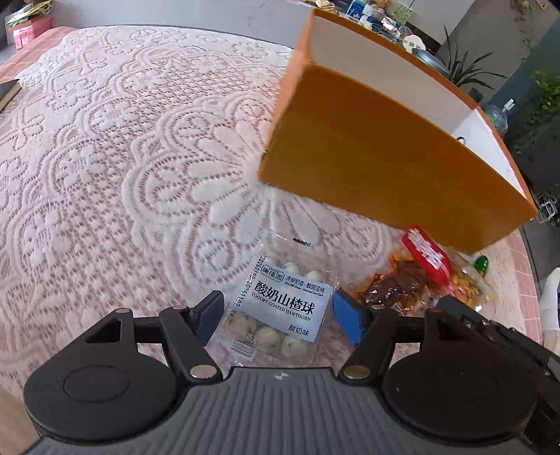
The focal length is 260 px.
Query: Who's farther from the camera here, the spot at pixel (454, 235) or the spot at pixel (340, 63)?
Result: spot at pixel (340, 63)
Query: How far does the spot at pixel (493, 316) lie from the point of view of this shot in m? Just the number.
Result: 0.253
Query: depth of the spot at pixel (190, 18)
Use m. Just the number.
Result: 1.083
Query: depth of the spot at pixel (289, 159)
Use m. Just the number.
Result: 0.193
Query: How far is the spot at pixel (454, 235) from the spot at pixel (165, 305) in m? Just the number.
Result: 0.288
Query: What's nearer the camera in this picture, the spot at pixel (165, 305) or the spot at pixel (125, 126)?
Result: spot at pixel (165, 305)
Query: What's the as-the-crow-flies distance from the spot at pixel (493, 316) to the spot at pixel (340, 63) in m? Just the number.
Result: 0.400
